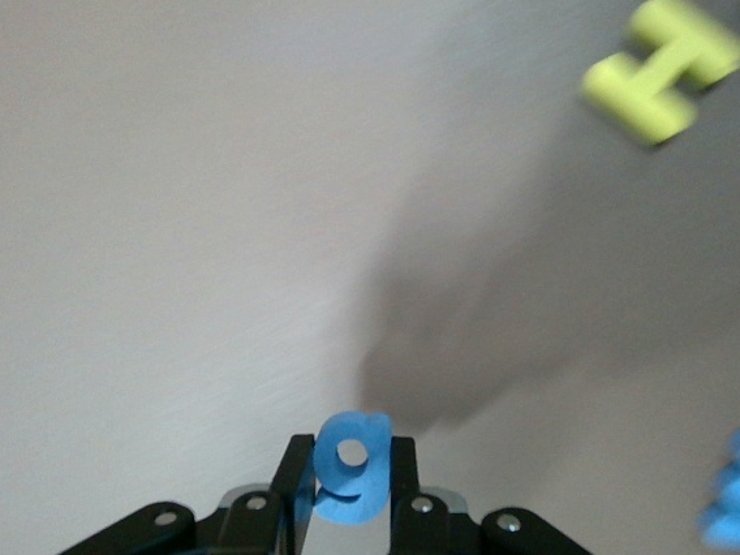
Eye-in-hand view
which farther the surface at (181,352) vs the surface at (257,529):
The surface at (181,352).
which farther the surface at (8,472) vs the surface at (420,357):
The surface at (8,472).
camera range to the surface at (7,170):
19.9 cm.
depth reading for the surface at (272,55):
17.4 cm.
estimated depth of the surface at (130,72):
18.4 cm.
